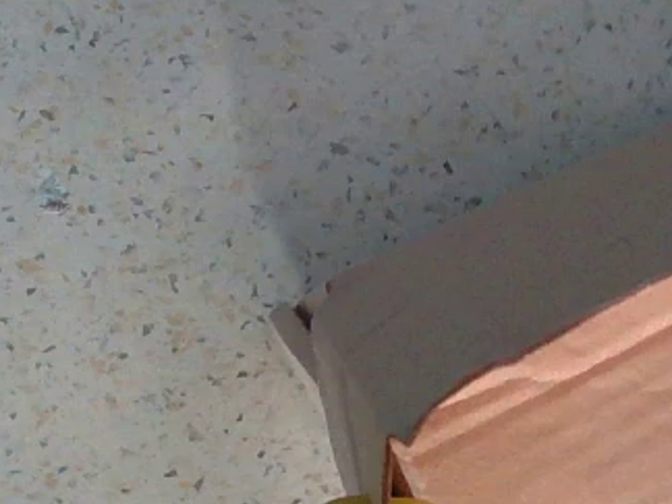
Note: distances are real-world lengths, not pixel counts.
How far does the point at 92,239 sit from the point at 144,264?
0.56 inches

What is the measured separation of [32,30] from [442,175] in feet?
0.361

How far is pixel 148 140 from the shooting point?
0.675 ft

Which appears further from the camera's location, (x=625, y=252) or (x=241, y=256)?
(x=241, y=256)

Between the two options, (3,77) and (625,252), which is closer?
(625,252)

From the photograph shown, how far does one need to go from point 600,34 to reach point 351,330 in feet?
0.504

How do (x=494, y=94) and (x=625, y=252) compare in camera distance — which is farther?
(x=494, y=94)

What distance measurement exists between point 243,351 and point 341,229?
0.133ft

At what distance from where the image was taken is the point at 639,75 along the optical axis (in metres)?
0.220

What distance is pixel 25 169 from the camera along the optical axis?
203 millimetres

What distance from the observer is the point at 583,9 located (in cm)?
21.7

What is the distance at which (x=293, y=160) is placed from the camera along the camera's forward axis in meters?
0.210

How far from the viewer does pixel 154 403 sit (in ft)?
0.684

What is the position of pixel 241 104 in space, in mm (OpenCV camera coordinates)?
(-24, -38, 208)

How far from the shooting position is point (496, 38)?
215 mm

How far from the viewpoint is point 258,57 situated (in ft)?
0.683

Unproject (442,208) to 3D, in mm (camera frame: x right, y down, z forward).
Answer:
(29, -12, 215)

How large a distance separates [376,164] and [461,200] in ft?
0.081

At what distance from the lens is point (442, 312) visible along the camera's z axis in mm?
101

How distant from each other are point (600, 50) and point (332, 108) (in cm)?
7.6

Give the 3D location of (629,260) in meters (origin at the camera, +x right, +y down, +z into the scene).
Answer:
(0.038, 0.001, 0.104)
